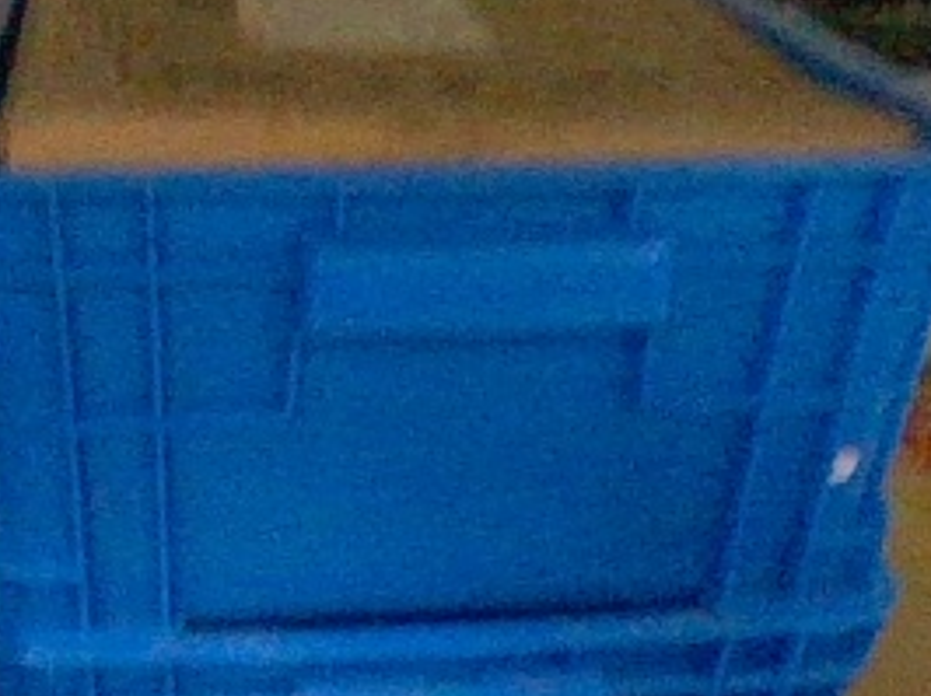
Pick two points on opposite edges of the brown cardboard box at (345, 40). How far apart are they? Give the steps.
Real size ≈ 29.0 cm
Opposite edges: (22, 40), (757, 40)
Size in pixels = 757 - 22 = 735 px
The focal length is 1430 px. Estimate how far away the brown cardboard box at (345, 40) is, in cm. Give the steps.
Distance from the camera = focal length * real size / size in pixels = 1430 * 29.0 / 735 = 56.4 cm
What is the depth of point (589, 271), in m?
0.407
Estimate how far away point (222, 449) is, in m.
0.437
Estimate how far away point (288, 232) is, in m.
0.405
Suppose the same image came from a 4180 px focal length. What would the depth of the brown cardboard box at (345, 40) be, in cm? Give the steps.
Distance from the camera = focal length * real size / size in pixels = 4180 * 29.0 / 735 = 164.9 cm
